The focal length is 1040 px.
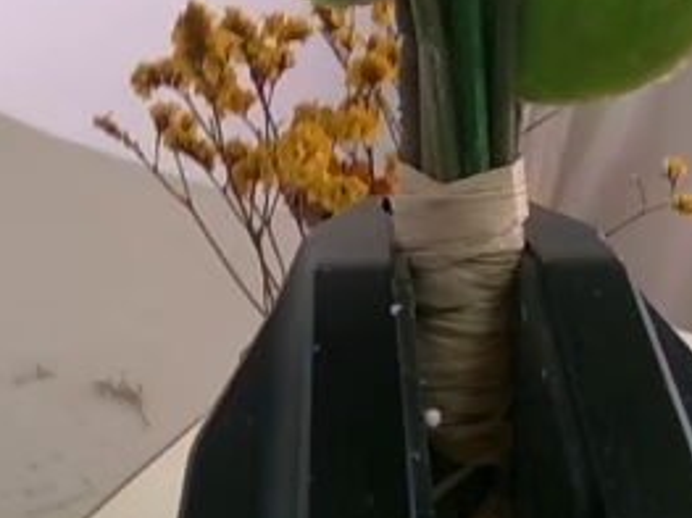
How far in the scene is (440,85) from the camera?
0.079 m

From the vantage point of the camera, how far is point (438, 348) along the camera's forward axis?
8.5 cm

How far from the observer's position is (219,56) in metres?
0.237

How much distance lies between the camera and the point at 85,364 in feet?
1.814

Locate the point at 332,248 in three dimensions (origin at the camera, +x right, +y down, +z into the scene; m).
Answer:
(-0.001, -0.001, 0.086)

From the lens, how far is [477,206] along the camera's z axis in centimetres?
8.3

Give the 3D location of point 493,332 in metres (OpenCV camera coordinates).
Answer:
(0.012, 0.006, 0.084)

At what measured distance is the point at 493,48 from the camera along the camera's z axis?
7.8 cm

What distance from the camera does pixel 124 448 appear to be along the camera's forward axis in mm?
494

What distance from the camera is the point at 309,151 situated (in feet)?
0.896

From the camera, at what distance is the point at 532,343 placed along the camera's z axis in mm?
78

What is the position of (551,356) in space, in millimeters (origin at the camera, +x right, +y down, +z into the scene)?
(15, 7, 75)
